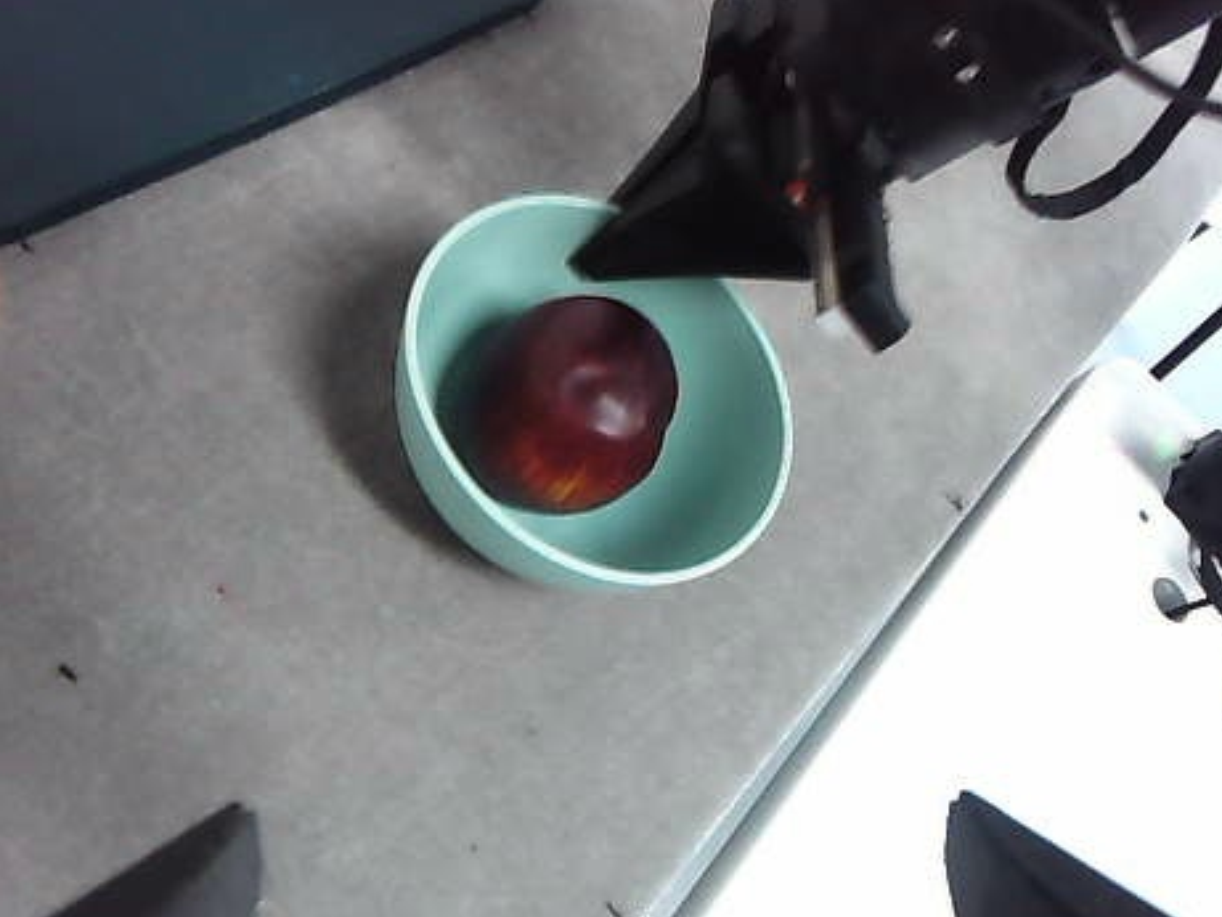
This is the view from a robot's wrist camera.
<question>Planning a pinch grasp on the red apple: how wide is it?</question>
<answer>56 mm.</answer>
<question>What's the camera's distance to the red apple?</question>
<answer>330 mm.</answer>
